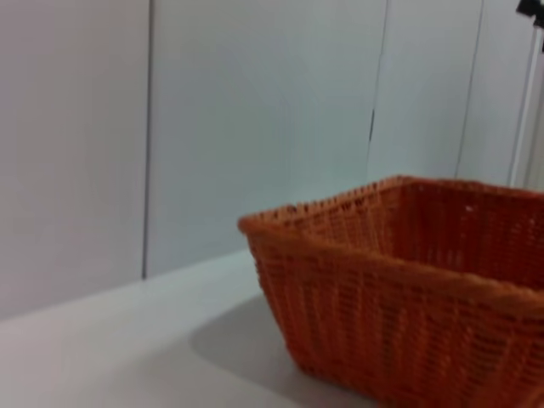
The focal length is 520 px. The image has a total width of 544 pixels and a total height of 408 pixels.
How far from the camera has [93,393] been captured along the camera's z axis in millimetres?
288

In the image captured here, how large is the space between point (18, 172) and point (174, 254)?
6.27 inches

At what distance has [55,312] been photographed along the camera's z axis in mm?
378

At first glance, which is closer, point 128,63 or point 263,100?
point 128,63

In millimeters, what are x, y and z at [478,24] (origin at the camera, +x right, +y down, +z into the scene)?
(345, -296, 850)

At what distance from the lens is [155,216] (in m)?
0.44

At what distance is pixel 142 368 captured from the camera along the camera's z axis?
0.32 metres

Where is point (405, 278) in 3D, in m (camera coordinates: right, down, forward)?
(0.067, 0.034, 0.248)

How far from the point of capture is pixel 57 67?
0.34m

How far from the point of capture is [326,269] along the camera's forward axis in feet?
0.90

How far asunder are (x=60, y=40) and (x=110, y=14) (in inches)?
1.72

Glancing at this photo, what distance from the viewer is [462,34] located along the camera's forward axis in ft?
2.69

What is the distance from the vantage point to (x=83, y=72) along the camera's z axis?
1.171ft

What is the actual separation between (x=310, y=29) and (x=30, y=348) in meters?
0.39

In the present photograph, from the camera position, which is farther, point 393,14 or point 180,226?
point 393,14

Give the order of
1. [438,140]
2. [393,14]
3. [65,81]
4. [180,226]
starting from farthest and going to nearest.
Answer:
[438,140]
[393,14]
[180,226]
[65,81]

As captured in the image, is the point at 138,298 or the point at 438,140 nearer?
the point at 138,298

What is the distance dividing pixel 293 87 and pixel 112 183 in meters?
0.22

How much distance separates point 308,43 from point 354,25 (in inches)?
3.38

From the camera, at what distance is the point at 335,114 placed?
1.969 feet

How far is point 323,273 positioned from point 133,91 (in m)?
0.21

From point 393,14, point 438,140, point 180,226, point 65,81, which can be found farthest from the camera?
point 438,140

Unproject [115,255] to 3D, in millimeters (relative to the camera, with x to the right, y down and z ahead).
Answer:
(-121, 39, 416)
